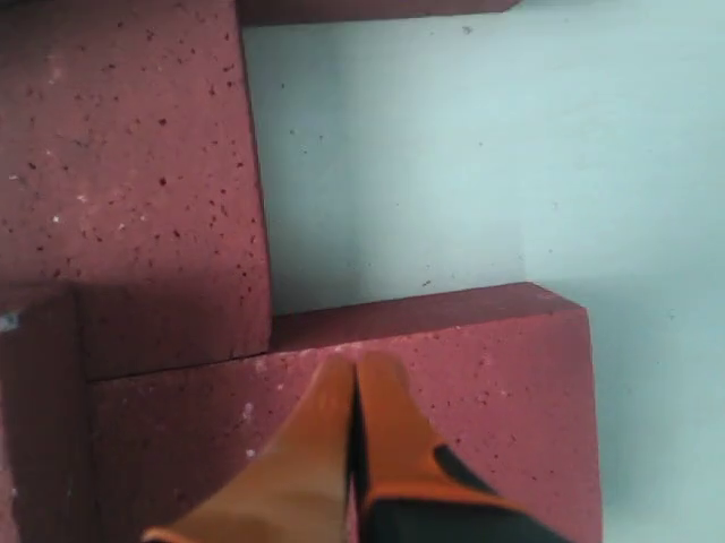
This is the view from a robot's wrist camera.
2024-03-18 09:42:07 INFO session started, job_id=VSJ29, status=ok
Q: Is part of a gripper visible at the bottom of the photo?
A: Yes, part of a gripper can be seen at the bottom.
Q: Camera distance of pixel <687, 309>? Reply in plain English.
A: Pixel <687, 309> is at a depth of 264 millimeters.
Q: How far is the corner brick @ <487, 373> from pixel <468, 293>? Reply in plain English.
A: The 3D distance between the corner brick @ <487, 373> and pixel <468, 293> comes to 49 millimeters.
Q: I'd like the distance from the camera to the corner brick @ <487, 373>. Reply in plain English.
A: The distance from the camera to the corner brick @ <487, 373> is 201 millimeters.
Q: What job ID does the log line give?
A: The job ID is VSJ29.
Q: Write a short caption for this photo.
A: An orange gripper reaches over dark red bricks on a pale surface.
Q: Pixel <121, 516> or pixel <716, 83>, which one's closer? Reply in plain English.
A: Of the two, pixel <716, 83> and pixel <121, 516>, the one nearest the camera is pixel <121, 516>.
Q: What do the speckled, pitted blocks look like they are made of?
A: They look like they are made of brick or a similar masonry material.
